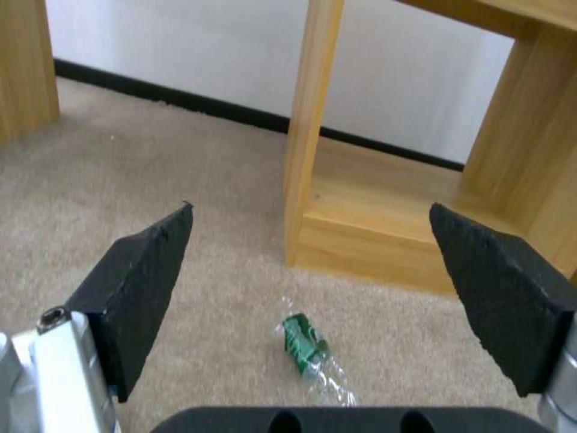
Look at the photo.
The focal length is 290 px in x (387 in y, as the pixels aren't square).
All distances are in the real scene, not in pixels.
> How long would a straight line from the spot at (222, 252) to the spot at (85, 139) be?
around 49.9 centimeters
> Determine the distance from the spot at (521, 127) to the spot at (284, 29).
around 73.8 centimeters
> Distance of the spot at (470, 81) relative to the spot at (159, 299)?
around 128.3 centimeters
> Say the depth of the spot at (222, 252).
around 57.2 centimeters
